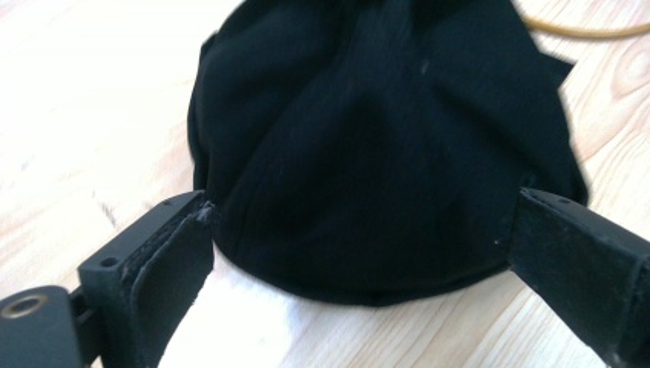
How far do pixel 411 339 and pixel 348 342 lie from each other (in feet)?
0.11

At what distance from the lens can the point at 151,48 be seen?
0.26m

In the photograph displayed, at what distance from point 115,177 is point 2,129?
107mm

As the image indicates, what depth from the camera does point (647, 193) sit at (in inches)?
7.32

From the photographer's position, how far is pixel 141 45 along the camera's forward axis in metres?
0.26

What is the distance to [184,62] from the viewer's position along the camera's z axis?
0.825 feet

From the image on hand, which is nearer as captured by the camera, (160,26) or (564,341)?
(564,341)

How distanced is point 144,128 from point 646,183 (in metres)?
0.31

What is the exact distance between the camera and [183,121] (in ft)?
0.76

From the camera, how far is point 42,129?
0.24 meters

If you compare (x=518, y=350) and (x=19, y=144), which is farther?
(x=19, y=144)

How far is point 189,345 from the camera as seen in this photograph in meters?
0.18

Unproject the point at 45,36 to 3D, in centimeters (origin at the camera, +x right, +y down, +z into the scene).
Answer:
(-23.3, -12.3, 27.4)

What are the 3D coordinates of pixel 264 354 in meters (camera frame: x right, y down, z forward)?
(-0.032, 0.089, 0.174)

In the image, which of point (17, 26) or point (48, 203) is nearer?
point (48, 203)

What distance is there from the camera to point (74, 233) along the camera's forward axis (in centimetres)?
20.5

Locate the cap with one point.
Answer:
(374, 144)

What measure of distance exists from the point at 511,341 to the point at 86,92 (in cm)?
32.2
